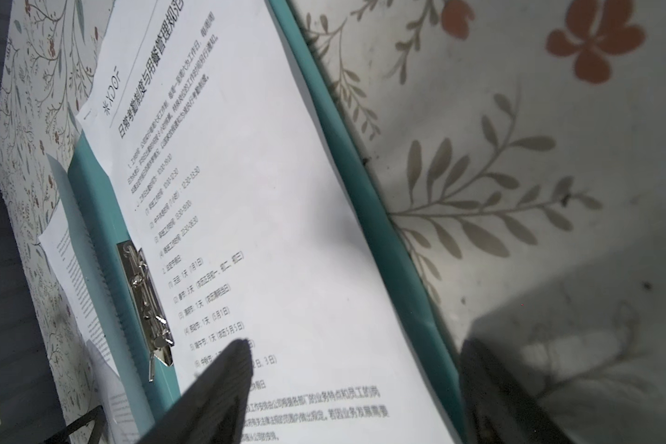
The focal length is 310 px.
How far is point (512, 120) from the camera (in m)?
0.08
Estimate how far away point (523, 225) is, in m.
0.08
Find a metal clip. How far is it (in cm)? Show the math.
Pixel: (146, 294)
Edge pixels: (132, 242), (161, 361)
Span in the image = √((161 − 132)² + (361 − 242)²) = 122 px
Real span ≈ 8.7 cm
Distance = focal length × real span / span in the image = 310 × 8.7 / 122 = 22.1 cm
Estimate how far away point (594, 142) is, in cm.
7.0
